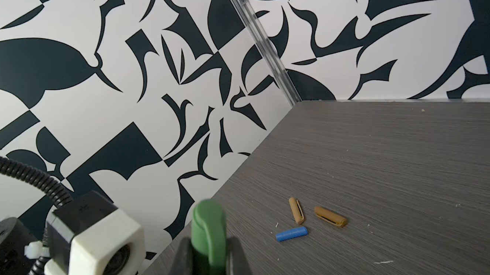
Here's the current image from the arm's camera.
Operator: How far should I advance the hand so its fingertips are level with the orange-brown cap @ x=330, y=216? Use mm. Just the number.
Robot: 237
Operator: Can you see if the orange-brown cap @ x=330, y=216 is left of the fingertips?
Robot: no
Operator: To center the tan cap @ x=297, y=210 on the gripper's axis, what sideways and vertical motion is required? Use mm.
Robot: right: 174, then down: 294
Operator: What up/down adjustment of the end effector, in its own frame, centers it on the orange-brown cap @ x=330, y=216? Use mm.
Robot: down: 260
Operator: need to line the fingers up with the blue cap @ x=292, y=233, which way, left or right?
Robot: right
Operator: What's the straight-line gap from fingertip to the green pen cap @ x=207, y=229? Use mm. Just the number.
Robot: 16
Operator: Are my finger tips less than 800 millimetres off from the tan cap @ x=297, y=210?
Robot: yes
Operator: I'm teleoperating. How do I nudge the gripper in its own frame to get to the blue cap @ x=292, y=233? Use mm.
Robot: right: 153, then down: 301, then forward: 238
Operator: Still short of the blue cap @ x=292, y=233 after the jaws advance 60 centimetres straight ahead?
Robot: no
